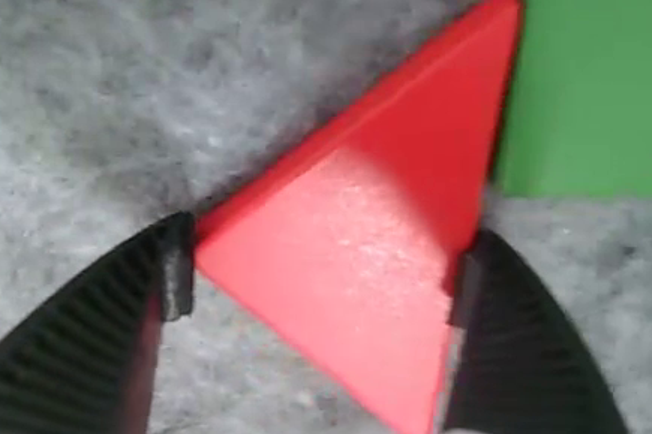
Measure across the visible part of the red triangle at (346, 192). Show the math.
Real span ≈ 3.4 cm
Edge pixels: (263, 175), (477, 221)
Apparent span = √((477 - 263)² + (221 - 175)²) = 219 px
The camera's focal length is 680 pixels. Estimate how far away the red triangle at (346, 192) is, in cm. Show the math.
Distance from the camera = focal length · real span / apparent span = 680 · 3.4 / 219 = 10.6 cm
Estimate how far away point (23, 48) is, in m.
0.11
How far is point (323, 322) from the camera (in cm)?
11.8
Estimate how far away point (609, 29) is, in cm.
9.1
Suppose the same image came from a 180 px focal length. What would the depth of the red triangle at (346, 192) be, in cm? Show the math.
Distance from the camera = focal length · real span / apparent span = 180 · 3.4 / 219 = 2.8 cm
